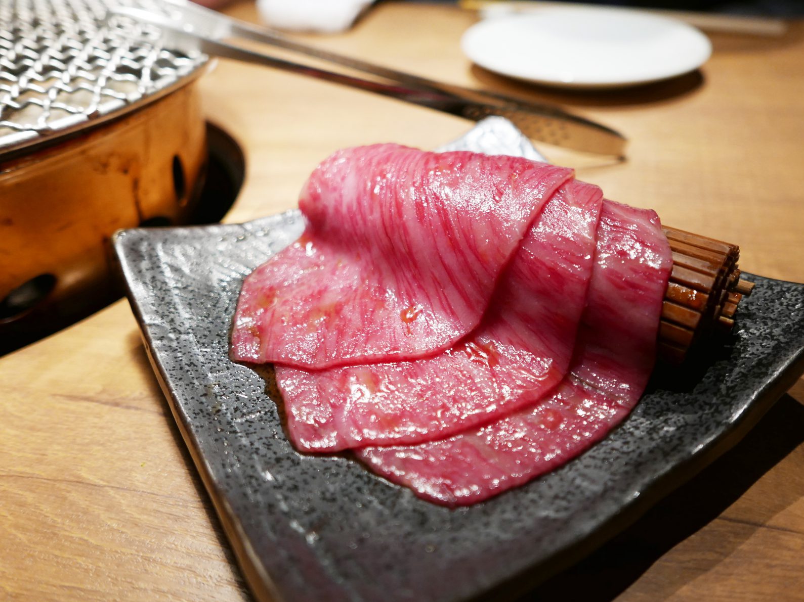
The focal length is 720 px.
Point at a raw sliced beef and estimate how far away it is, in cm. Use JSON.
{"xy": [389, 256], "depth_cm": 23.2}
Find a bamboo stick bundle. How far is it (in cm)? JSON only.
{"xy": [699, 292], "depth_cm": 19.1}
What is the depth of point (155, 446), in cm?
21.0
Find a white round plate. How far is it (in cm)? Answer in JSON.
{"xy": [586, 46], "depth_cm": 47.3}
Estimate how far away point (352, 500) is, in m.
0.177
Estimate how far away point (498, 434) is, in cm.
19.5
